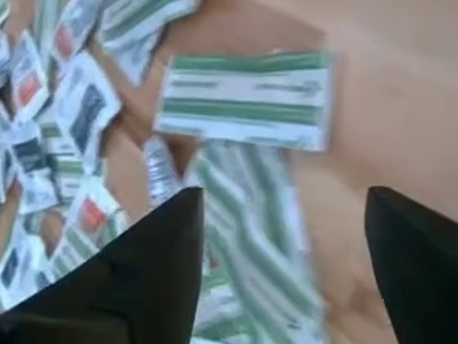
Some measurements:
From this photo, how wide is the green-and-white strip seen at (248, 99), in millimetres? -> Approximately 34 millimetres.
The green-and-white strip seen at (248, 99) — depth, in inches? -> Depth: 7.7 inches.
